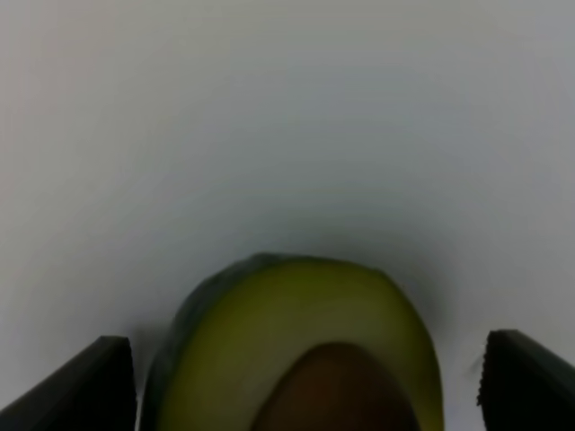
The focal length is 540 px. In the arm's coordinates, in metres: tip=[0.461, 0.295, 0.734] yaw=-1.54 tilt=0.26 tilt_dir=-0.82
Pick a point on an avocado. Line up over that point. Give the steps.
Avocado: pixel (296, 333)
Going straight down, the gripper lands at: (307, 351)
Gap right in the picture ≈ -0.007 m
Gap up in the picture ≈ 0.015 m
Picture right, in the arm's axes = (cos(yaw), sin(yaw)) = (cos(-1.54), sin(-1.54)) = (0.031, -1.000)
Picture up, in the arm's axes = (-sin(yaw), cos(yaw)) = (1.000, 0.031)
Move = gap right × picture right + gap up × picture up = -0.007 × (0.031, -1.000) + 0.015 × (1.000, 0.031) = (0.015, 0.007) m
Target = tip + move = (0.461, 0.295) + (0.015, 0.007) = (0.476, 0.302) m
Length of the move = √(0.015² + 0.007²) = 0.017 m
Already lined up (within 0.02 m)? 0.017 < 0.02, so yes
